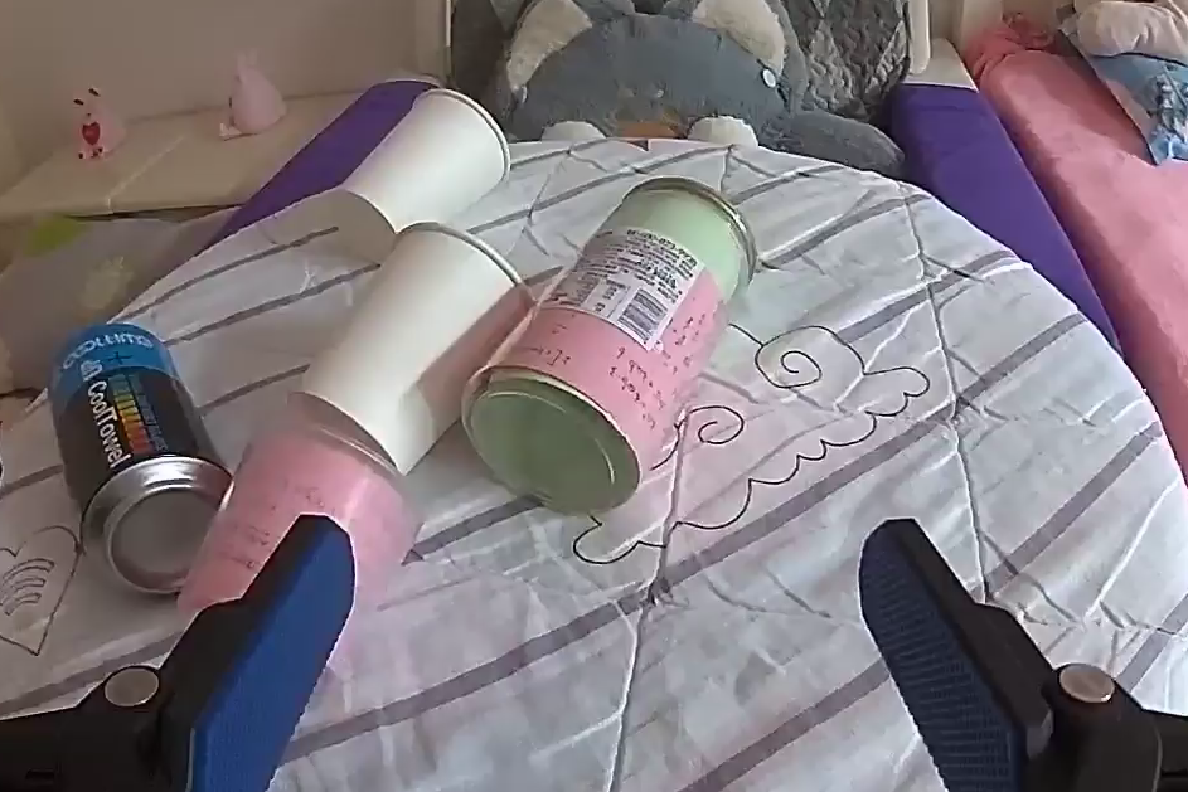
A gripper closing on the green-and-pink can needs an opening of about 6.2 cm.
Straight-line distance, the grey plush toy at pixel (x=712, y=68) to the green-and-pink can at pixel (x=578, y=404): 77.6 cm.
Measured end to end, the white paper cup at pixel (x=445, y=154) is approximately 11.0 cm.
